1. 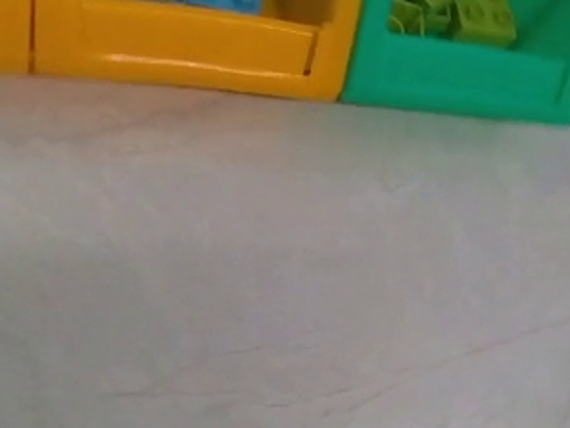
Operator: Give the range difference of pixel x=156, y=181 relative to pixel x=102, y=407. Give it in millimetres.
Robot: Taking pixel x=102, y=407 as the reference, pixel x=156, y=181 is farther away by 50 mm.
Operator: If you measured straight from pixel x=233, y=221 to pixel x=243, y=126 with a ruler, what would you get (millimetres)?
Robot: The straight-line distance between pixel x=233, y=221 and pixel x=243, y=126 is 48 mm.
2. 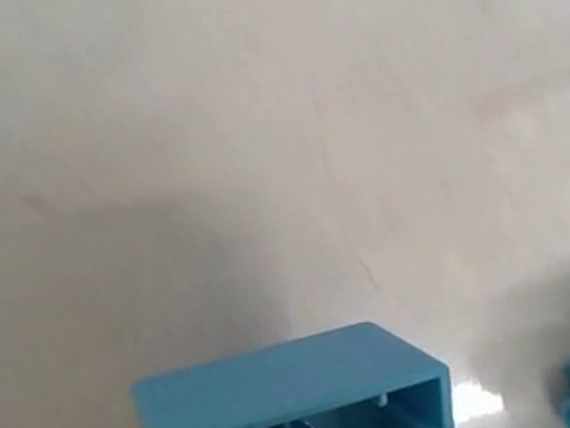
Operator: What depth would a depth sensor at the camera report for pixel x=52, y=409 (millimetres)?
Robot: Measured from the camera, pixel x=52, y=409 is 108 mm away.
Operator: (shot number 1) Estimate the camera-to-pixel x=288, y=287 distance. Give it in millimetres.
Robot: The distance between the lens and pixel x=288, y=287 is 301 mm.
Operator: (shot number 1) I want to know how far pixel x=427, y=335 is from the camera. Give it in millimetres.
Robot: The depth of pixel x=427, y=335 is 310 mm.
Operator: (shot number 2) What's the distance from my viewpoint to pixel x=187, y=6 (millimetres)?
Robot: Pixel x=187, y=6 lies at roughly 111 mm from the camera.
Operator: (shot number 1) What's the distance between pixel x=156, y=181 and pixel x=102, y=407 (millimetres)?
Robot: As the crow flies, pixel x=156, y=181 to pixel x=102, y=407 is 95 mm.
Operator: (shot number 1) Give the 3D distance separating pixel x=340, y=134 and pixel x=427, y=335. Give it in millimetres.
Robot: The straight-line distance between pixel x=340, y=134 and pixel x=427, y=335 is 98 mm.
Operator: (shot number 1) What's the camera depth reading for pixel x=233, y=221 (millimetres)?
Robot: Pixel x=233, y=221 appears at a camera distance of 307 mm.
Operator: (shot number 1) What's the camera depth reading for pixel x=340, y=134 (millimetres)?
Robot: From the lens, pixel x=340, y=134 is about 346 mm away.
